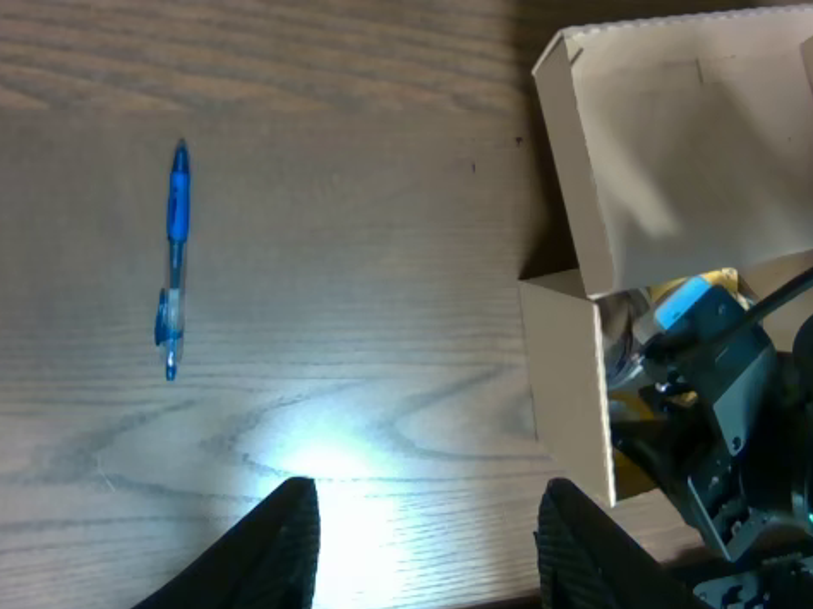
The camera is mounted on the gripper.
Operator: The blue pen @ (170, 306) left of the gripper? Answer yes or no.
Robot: Yes.
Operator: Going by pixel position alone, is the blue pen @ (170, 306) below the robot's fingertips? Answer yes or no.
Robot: No.
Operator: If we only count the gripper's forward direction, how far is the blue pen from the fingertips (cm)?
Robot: 23.9 centimeters.
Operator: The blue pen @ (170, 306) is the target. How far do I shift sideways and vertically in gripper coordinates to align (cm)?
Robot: 15.7 centimeters to the left / 7.7 centimeters down.
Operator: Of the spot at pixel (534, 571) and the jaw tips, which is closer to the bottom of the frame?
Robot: The spot at pixel (534, 571).
